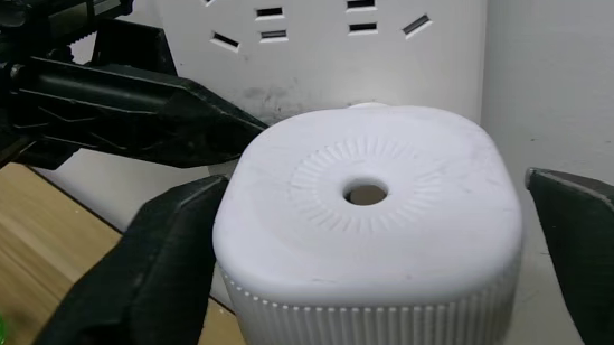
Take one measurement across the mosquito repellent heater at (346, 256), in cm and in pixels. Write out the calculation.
Physical size ≈ 5.2 cm
Edge pixels: (216, 256), (521, 256)
Size in pixels = 521 − 216 = 305 px
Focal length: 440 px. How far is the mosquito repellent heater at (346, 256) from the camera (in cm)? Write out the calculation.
Distance = focal length × physical size ÷ size in pixels = 440 × 5.2 ÷ 305 = 7.5 cm
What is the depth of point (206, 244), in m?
0.08
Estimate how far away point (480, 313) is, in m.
0.07
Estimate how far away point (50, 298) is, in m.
0.34
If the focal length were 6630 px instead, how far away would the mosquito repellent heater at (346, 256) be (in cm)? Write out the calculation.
Distance = focal length × physical size ÷ size in pixels = 6630 × 5.2 ÷ 305 = 113.0 cm
